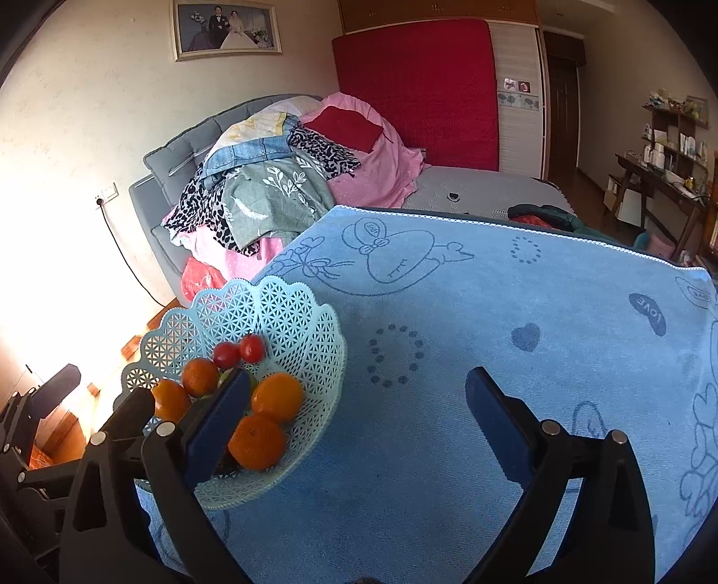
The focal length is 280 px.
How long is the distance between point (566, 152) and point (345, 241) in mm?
5142

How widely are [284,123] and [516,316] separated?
4.615ft

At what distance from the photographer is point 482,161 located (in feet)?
7.928

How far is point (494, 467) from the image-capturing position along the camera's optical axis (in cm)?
14.7

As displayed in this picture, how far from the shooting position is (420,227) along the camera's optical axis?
40.2cm

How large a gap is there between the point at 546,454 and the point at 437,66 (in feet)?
10.352

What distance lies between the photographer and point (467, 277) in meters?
0.298

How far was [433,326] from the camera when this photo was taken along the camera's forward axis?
25.2 cm

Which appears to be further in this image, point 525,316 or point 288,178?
point 288,178

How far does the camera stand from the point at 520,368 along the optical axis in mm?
203

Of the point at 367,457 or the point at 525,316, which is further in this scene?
the point at 525,316

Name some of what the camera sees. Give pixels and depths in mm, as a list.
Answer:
- basket (269,297): 257 mm

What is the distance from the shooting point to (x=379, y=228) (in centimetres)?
41.3

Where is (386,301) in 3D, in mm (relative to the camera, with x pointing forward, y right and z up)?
(285, 32, -7)

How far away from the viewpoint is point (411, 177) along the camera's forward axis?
1.709m

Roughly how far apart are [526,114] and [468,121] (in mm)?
750

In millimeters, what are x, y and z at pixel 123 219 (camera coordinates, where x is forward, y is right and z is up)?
(1115, -1328, 430)

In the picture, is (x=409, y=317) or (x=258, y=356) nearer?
(x=258, y=356)
